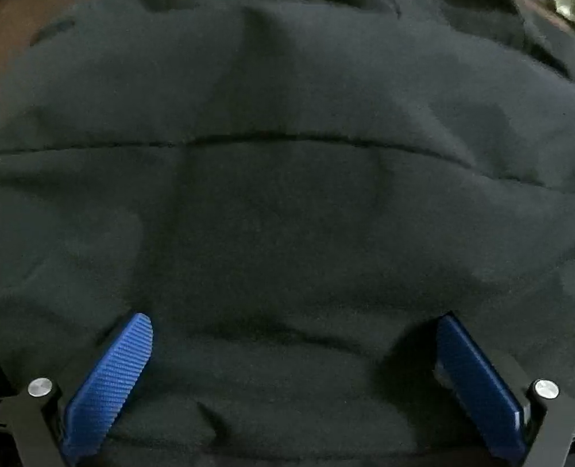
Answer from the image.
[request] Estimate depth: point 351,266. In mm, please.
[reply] About 101 millimeters.
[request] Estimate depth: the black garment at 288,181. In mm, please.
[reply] About 105 millimeters.
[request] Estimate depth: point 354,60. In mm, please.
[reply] About 103 millimeters.
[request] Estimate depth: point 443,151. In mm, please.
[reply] About 102 millimeters.
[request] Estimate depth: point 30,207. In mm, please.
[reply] About 113 millimeters.
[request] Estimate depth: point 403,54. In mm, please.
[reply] About 107 millimeters.
